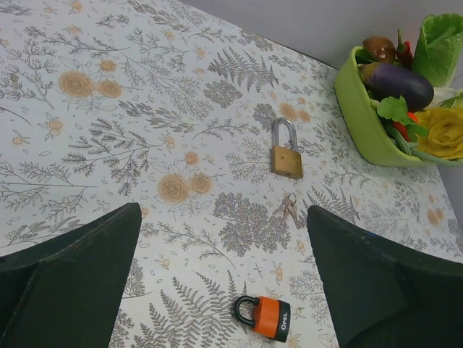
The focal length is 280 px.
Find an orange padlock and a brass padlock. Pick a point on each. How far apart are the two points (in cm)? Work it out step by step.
Orange padlock: pixel (270, 319), depth ≈ 34.1 cm
Brass padlock: pixel (286, 163), depth ≈ 46.6 cm
Offset across the image ≈ 19.9 cm
Depth offset = 46.6 - 34.1 = 12.5 cm
Straight-line distance = √(offset across the image² + depth offset²) = √(19.9² + 12.5²) = 23.5 cm
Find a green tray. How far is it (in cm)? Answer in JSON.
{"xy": [373, 144], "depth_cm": 55.2}
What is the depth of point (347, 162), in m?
0.57
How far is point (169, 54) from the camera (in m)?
0.45
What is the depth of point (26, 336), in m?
0.07
